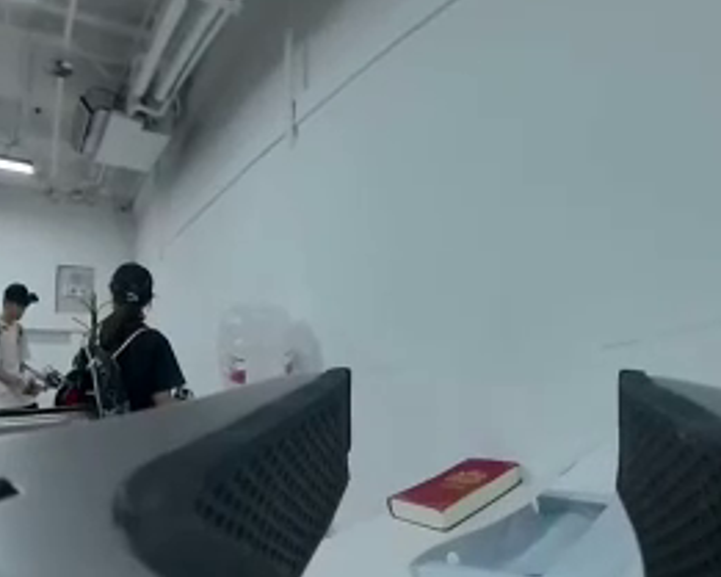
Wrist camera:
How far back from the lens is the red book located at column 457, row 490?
0.92 m
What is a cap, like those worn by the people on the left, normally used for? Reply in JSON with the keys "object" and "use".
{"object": "cap", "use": "covering the head and shading the eyes from the sun"}
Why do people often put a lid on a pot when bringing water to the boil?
A lid keeps the heat in, so the water boils sooner.
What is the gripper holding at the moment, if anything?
Nothing
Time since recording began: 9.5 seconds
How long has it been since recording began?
9.5 seconds
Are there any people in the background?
Yes, on the left
